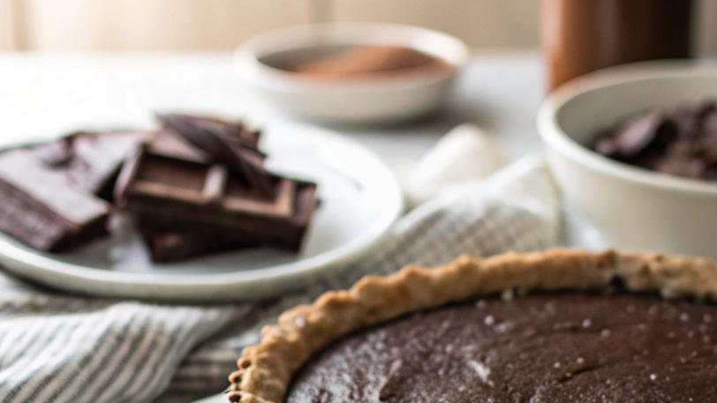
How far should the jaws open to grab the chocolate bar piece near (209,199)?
49 millimetres

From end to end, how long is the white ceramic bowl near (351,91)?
114 millimetres

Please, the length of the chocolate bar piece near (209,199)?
76 millimetres

